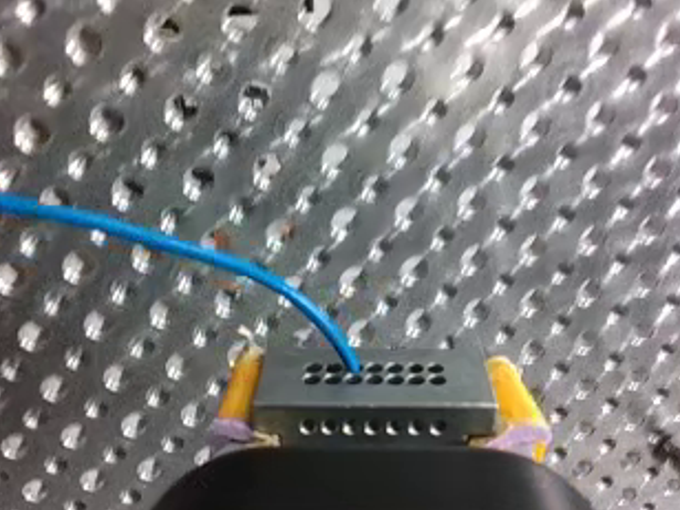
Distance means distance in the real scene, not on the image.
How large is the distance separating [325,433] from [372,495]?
0.114ft

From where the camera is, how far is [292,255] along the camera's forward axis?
0.679ft

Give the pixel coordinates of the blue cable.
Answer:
(120, 228)

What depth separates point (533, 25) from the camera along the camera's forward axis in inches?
7.29

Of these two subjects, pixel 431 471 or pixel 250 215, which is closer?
pixel 431 471

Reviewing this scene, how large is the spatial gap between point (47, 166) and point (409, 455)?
14.7cm

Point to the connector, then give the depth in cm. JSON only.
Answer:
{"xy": [376, 405], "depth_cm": 10.8}

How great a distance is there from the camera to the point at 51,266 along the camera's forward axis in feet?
0.659

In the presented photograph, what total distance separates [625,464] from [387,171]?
160 millimetres

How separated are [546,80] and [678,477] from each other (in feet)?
0.592

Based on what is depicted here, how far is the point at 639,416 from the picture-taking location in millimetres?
251

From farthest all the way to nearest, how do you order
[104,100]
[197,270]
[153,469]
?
[153,469]
[197,270]
[104,100]

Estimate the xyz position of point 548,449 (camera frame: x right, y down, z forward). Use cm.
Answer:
(8.1, 7.5, 25.3)

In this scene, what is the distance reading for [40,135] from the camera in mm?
185

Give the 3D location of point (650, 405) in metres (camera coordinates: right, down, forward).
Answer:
(0.119, 0.058, 0.250)

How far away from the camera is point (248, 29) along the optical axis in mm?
178

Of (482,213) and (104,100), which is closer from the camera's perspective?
(104,100)

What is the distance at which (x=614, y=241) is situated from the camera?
0.217 metres

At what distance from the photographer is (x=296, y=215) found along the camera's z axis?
0.202m
